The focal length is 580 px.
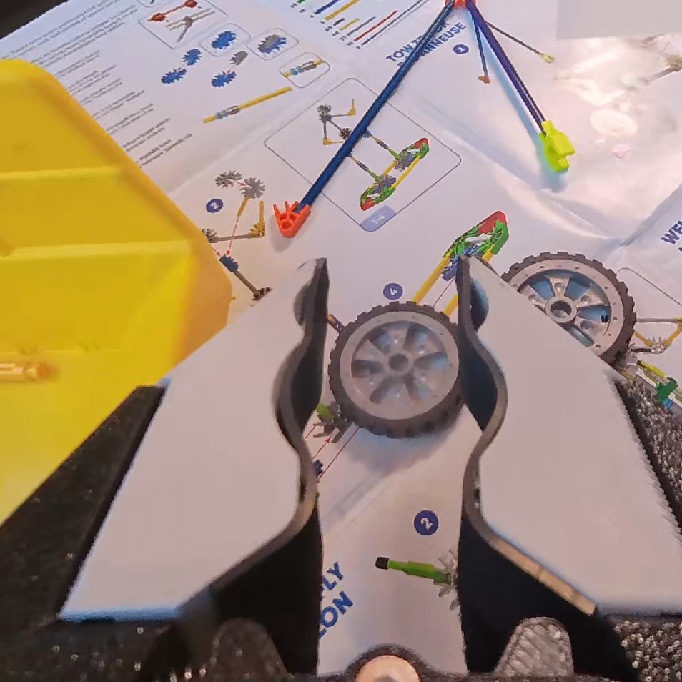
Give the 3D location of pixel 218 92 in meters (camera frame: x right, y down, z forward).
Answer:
(-0.052, -0.110, 0.260)

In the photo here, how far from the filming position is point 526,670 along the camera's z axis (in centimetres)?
5.6

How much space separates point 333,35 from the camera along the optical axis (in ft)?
0.880

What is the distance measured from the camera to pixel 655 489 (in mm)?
73

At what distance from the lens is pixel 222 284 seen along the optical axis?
17.5 cm

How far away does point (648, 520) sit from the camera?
69 millimetres

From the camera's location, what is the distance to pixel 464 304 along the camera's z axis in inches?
4.98

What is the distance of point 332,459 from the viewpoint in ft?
0.582

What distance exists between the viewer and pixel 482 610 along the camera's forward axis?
0.250 ft

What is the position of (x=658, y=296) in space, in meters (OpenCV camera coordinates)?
(0.106, -0.015, 0.180)

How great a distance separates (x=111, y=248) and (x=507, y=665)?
143 millimetres

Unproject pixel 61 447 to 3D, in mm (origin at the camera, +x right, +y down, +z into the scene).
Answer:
(-87, 33, 194)

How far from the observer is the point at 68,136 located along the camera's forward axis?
132mm
